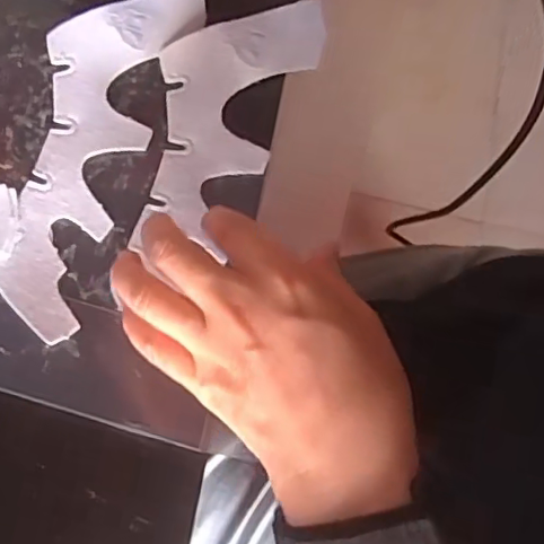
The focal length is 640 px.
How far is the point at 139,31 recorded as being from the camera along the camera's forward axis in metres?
0.353

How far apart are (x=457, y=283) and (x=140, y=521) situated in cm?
26.7

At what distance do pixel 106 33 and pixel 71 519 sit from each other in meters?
0.260

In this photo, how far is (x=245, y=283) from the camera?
24.7 centimetres

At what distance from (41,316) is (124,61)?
155 millimetres

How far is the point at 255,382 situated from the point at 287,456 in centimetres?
2.8

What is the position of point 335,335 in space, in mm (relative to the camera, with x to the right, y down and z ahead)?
(20, 22, 238)

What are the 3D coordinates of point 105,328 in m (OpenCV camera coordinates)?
(-0.085, 0.028, 0.311)

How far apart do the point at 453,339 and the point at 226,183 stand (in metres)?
0.148

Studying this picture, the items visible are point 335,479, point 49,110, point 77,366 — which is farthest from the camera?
point 49,110

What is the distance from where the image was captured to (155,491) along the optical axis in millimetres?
296

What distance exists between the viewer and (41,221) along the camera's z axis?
0.318 metres

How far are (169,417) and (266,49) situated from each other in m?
0.209

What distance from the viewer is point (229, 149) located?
35.2cm

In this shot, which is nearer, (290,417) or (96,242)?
(290,417)

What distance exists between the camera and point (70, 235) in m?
0.321

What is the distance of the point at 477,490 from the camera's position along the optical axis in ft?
1.084

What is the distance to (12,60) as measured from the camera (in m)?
0.342

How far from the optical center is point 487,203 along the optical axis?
4.679 feet

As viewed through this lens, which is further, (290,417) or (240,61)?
(240,61)

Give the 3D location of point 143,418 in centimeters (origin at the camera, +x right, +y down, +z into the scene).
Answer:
(-6.2, 6.9, 29.6)

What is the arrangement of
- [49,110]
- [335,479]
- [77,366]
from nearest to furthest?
[335,479] < [77,366] < [49,110]
